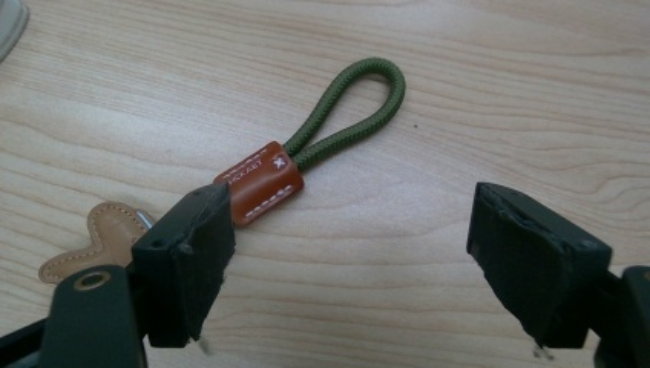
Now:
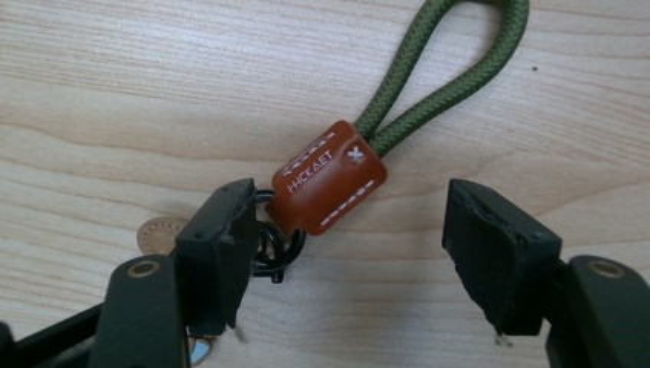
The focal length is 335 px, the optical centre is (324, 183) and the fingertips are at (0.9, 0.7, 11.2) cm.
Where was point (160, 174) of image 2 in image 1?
[123, 171]
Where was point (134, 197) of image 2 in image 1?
[95, 188]
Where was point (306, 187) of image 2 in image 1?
[238, 184]
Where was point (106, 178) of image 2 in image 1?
[76, 171]
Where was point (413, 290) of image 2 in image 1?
[321, 293]
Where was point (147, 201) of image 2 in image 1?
[106, 193]
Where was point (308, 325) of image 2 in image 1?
[226, 321]
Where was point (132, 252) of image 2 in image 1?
[80, 237]
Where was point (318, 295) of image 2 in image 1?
[238, 290]
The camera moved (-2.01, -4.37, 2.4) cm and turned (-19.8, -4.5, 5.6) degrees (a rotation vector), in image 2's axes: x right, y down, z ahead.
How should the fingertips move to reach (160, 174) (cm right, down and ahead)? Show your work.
In image 1: (123, 171)
Lens distortion: small
With the camera's turn undone = (123, 171) rotated by (19.8, 4.5, -5.6) degrees = (140, 72)
Parallax in y = 72 - 174 = -102 px
Pixels from centre = 72 - 183 = -111 px
Depth = (focal length * move down - pixels from centre * move ahead) / parallax = (335 * (-4.37) - (-111) * 2.4) / (-102) = (-1463.95 - (-266.4)) / (-102) = -1197.55 / (-102) = 11.7 cm
Right of the camera = (x - centre x) * depth / focal length = (160 - 324) * 11.7 / 335 = -5.7 cm
Down from the camera = (y - centre y) * depth / focal length = (174 - 183) * 11.7 / 335 = -0.3 cm
From the fingertips = (right, down, depth) - fingertips = (-5.7, -0.3, 11.7) - (0.9, 0.7, 11.2) = (-6.6, -1.0, 0.5) cm
Between the fingers? no
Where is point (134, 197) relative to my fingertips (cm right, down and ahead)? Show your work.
In image 1: (95, 188)
Lens distortion: small
With the camera's turn undone = (95, 188) rotated by (19.8, 4.5, -5.6) degrees = (119, 93)
Parallax in y = 93 - 197 = -104 px
Pixels from centre = 93 - 183 = -90 px
Depth = (focal length * move down - pixels from centre * move ahead) / parallax = (335 * (-4.37) - (-90) * 2.4) / (-104) = (-1463.95 - (-216)) / (-104) = -1247.95 / (-104) = 12.0 cm
Right of the camera = (x - centre x) * depth / focal length = (134 - 324) * 12.0 / 335 = -6.8 cm
Down from the camera = (y - centre y) * depth / focal length = (197 - 183) * 12.0 / 335 = 0.5 cm
From the fingertips = (right, down, depth) - fingertips = (-6.8, 0.5, 12.0) - (0.9, 0.7, 11.2) = (-7.7, -0.2, 0.8) cm
Between the fingers? no
